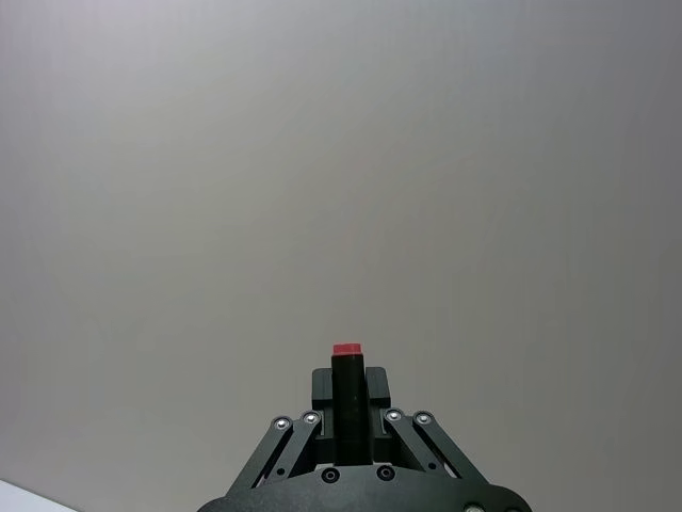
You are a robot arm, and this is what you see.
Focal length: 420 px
How far is the spot at pixel (158, 346) from me, looking through this camera? Answer: 46.9 centimeters
Relative to the camera, is the spot at pixel (325, 358) nearer than the spot at pixel (502, 105)? Return a boolean. Answer: false
Which would the camera see as farther away: the spot at pixel (611, 334) or the spot at pixel (463, 374)? Answer: the spot at pixel (463, 374)
Depth of the spot at pixel (622, 328) from the viewer? Answer: 27.1 centimeters
